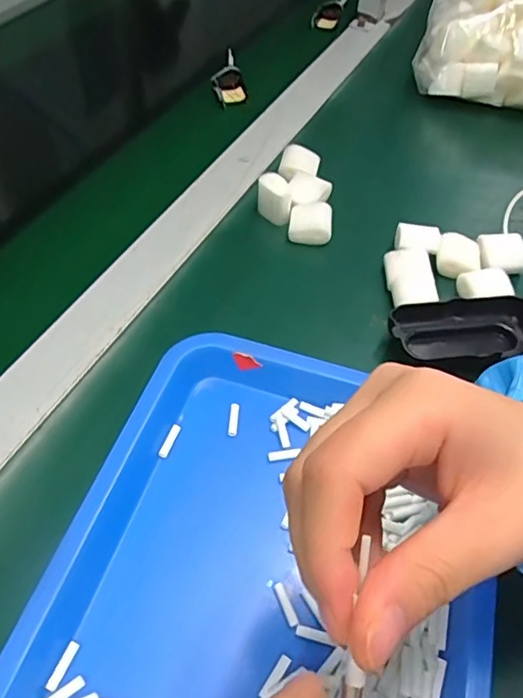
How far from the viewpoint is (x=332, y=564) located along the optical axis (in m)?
0.14

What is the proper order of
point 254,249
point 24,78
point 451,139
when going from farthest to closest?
point 24,78
point 451,139
point 254,249

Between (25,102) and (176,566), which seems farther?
(25,102)

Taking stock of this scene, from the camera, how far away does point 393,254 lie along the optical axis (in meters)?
0.46

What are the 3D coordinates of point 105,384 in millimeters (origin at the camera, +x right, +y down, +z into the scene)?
(-111, 25, 389)

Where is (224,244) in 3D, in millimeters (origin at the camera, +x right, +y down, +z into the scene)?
(-32, -91, 476)

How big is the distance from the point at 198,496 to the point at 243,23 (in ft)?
5.34

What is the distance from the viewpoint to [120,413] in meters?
0.39

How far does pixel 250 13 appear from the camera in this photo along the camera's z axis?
1.56 metres

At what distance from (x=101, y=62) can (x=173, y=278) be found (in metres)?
0.86

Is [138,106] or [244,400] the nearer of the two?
[244,400]

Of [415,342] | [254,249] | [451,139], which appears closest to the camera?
[415,342]

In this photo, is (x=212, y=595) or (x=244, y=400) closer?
(x=212, y=595)

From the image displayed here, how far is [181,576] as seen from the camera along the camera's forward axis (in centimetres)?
31.2

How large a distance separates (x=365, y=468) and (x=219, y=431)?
9.03 inches

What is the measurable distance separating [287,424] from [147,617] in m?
0.14

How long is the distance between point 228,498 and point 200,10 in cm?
166.3

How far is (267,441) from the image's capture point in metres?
0.36

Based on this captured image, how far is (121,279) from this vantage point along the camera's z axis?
43.8 cm

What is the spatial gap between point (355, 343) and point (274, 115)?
315mm

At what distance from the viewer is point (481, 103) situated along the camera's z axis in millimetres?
631

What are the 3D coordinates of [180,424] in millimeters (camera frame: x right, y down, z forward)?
(-54, 51, 366)

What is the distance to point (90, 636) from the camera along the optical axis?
28.9cm
